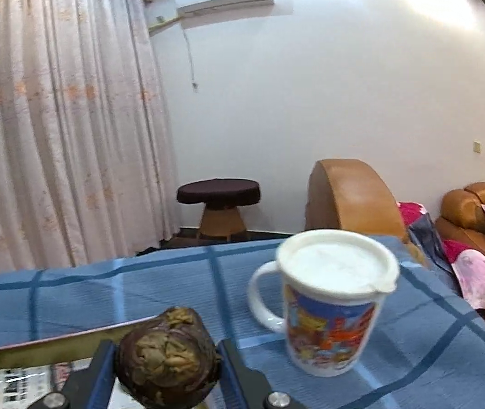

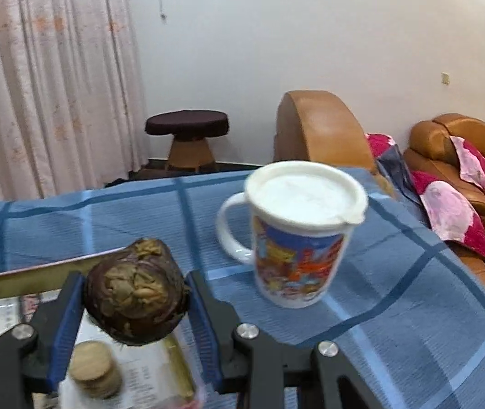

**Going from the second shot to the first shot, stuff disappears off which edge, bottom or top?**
bottom

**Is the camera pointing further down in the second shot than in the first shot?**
yes

